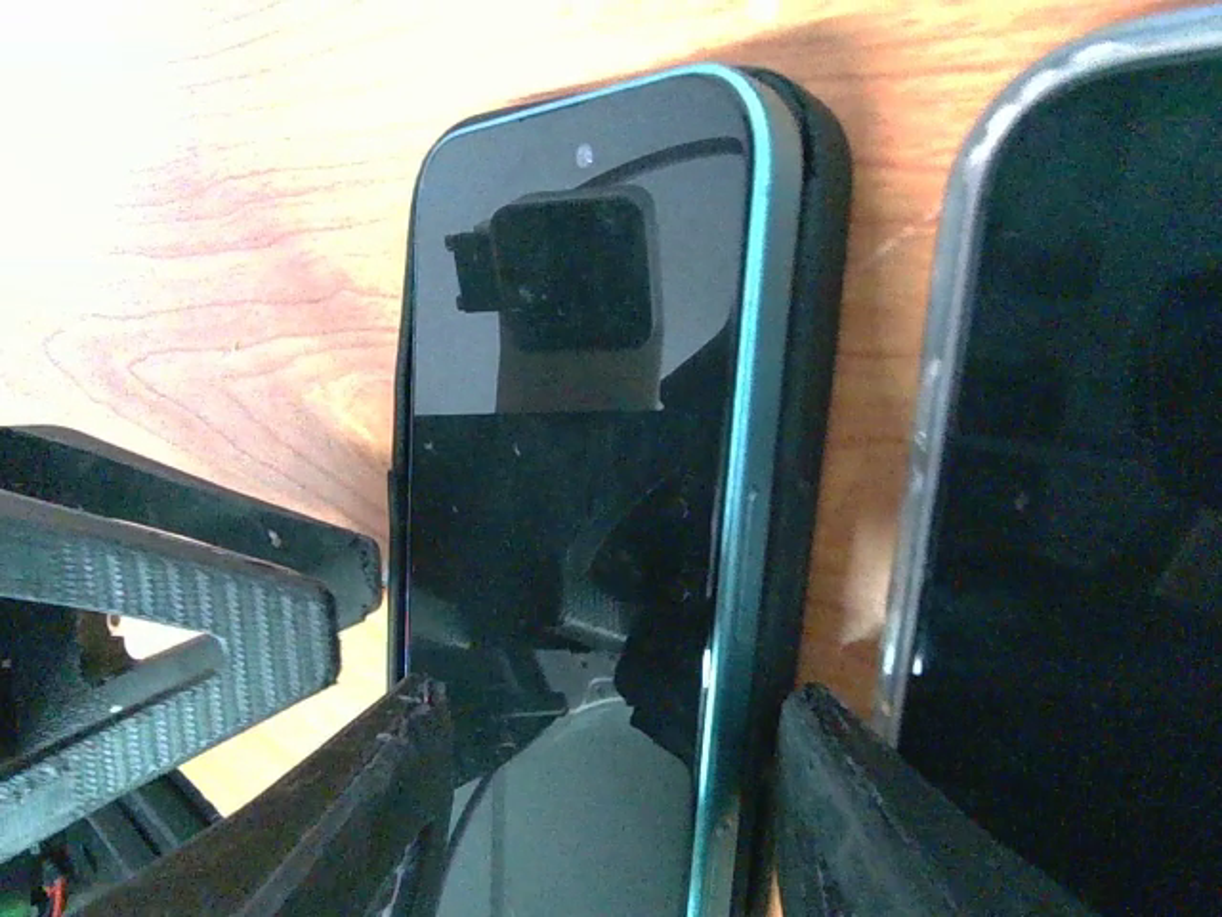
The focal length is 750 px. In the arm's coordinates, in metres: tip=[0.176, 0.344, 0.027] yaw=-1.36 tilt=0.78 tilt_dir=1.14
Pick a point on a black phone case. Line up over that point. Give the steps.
Black phone case: at (825, 148)
Where the gripper would land: (643, 698)
Error right in the picture: about 0.022 m
Error up in the picture: about 0.068 m
Picture right, in the arm's axes = (cos(yaw), sin(yaw)) = (cos(-1.36), sin(-1.36)) = (0.209, -0.978)
Picture up, in the arm's axes = (-sin(yaw), cos(yaw)) = (0.978, 0.209)
Move = error right * picture right + error up * picture up = 0.022 * (0.209, -0.978) + 0.068 * (0.978, 0.209) = (0.071, -0.007) m
Target = tip + move = (0.176, 0.344) + (0.071, -0.007) = (0.247, 0.337) m
Length of the move = sqrt(0.071^2 + (-0.007)^2) = 0.071 m
Lined up before the move (within 0.02 m)? 0.071 >= 0.02, so no
